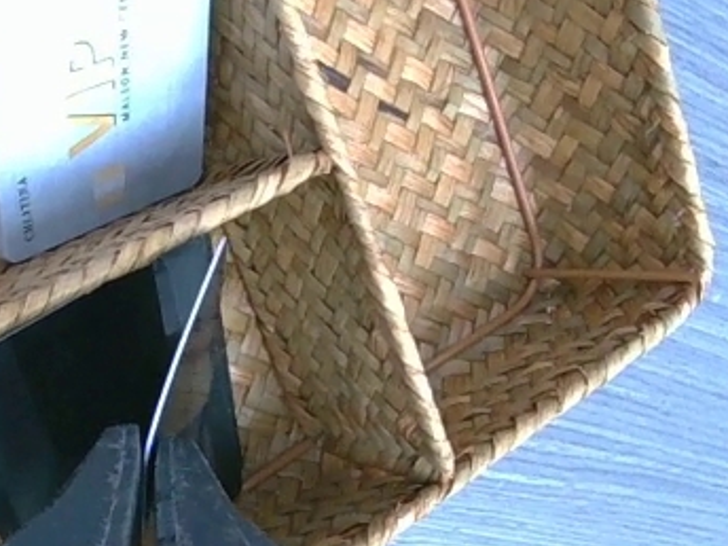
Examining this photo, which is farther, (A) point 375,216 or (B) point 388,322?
(A) point 375,216

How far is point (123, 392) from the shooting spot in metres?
0.190

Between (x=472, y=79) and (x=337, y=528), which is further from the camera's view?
(x=472, y=79)

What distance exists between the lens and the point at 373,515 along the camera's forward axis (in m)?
0.203

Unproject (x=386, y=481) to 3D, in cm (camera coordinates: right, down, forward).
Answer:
(0.5, 4.9, 21.7)

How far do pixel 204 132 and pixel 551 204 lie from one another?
0.385 ft

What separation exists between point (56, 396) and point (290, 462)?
76 mm

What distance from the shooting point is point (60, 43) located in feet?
0.577

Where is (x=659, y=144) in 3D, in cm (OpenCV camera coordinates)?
(7.2, -3.2, 25.4)

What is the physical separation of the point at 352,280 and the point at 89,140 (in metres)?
0.064

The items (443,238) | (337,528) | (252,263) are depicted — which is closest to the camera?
(337,528)

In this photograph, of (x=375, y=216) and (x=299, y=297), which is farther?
(x=375, y=216)

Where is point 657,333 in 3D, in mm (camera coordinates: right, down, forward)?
(71, 16, 248)

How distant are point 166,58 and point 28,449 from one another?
8.9 cm

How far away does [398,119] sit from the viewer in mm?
272

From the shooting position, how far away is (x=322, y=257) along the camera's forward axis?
208mm

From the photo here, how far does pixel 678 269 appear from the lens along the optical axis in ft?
0.862

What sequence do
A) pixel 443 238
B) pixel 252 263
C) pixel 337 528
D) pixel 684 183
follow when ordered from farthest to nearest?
pixel 443 238 > pixel 684 183 > pixel 252 263 > pixel 337 528

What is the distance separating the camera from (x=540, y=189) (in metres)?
0.289

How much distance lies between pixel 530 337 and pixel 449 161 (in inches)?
2.21

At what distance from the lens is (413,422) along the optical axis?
20.5 cm

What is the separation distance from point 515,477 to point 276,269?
0.129 m

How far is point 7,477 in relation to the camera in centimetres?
18.2
